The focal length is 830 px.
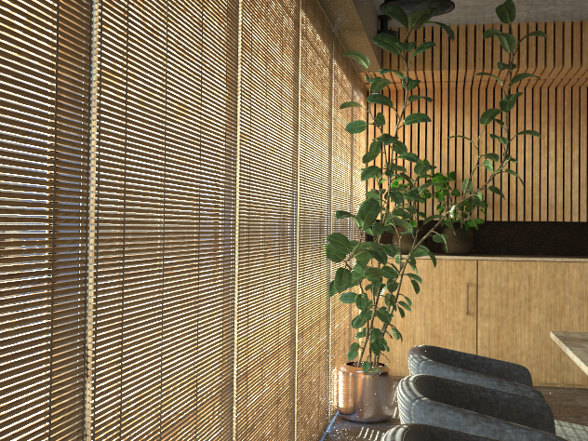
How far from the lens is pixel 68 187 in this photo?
1.91m

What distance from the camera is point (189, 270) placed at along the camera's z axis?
111 inches

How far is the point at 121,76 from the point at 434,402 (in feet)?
5.40

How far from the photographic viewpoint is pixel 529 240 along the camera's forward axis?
9.02 meters

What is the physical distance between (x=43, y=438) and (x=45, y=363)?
16cm

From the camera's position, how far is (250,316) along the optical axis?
378cm

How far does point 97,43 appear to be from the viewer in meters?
2.06

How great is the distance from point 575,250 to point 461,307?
1561mm

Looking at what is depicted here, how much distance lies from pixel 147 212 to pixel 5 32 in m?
0.88

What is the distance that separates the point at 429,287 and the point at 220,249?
18.0 ft

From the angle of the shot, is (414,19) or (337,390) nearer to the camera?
(414,19)

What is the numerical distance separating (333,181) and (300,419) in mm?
2059

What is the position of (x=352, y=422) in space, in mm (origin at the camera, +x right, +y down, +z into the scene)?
(460, 1603, 6577)

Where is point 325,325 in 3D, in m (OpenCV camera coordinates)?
(0.23, 0.77, 6.08)

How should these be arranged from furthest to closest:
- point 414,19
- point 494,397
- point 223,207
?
point 414,19 → point 494,397 → point 223,207

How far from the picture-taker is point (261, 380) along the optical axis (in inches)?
158

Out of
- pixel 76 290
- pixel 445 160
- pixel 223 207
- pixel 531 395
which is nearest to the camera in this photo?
pixel 76 290

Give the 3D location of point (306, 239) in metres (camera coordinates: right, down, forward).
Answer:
(0.08, 0.12, 5.23)

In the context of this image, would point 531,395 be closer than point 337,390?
Yes

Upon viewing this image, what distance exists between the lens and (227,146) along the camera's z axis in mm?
3306

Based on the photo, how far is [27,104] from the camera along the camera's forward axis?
1718mm

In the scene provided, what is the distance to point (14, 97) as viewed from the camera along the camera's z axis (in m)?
1.66

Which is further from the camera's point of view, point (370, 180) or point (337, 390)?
point (370, 180)
